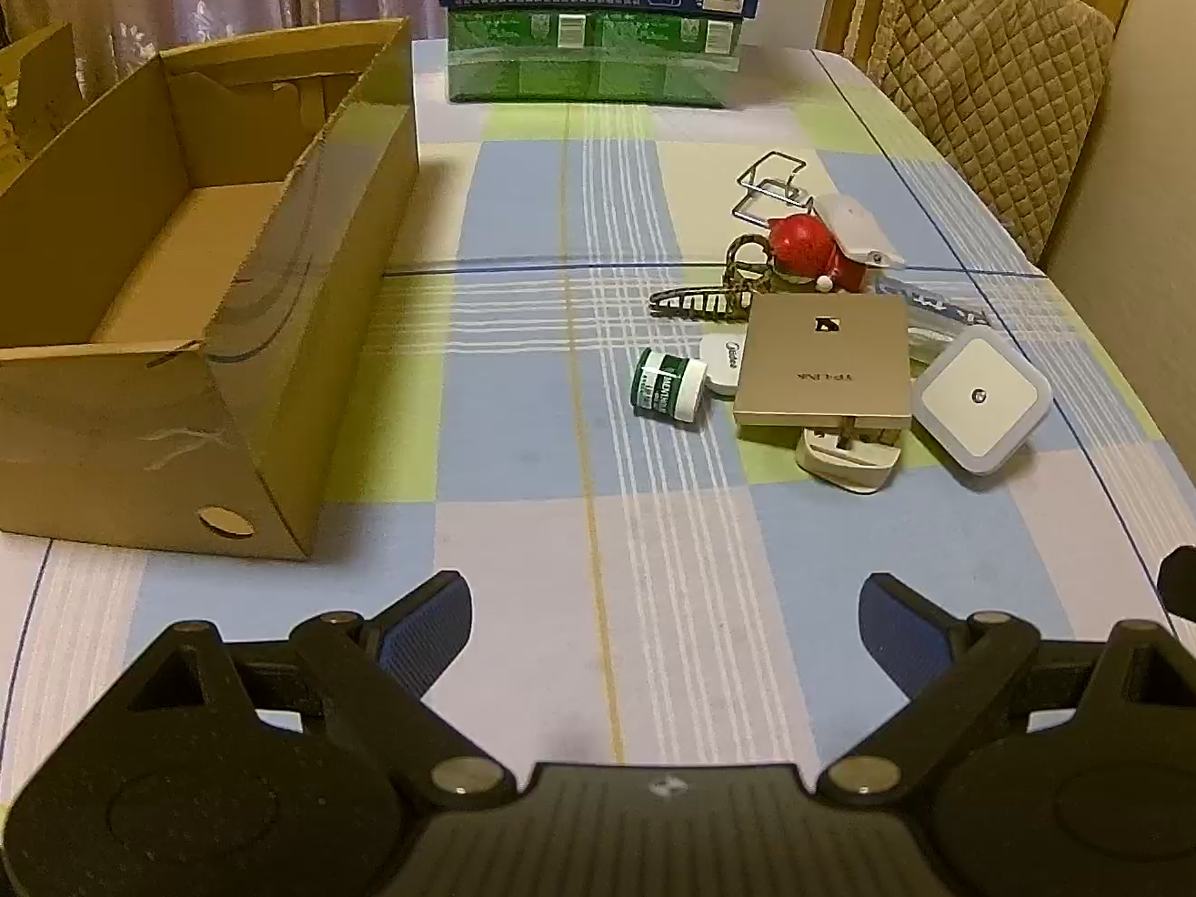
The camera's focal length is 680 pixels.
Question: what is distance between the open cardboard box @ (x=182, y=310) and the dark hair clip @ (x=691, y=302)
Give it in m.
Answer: 0.333 meters

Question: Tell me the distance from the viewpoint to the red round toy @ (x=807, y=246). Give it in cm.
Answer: 41.1 centimeters

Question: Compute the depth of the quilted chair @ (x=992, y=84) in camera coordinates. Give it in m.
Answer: 0.764 meters

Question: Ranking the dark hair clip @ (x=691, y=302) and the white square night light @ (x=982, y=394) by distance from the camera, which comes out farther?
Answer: The dark hair clip

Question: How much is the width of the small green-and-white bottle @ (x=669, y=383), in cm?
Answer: 3.7 centimeters

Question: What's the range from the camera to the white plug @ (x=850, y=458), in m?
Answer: 0.320 meters

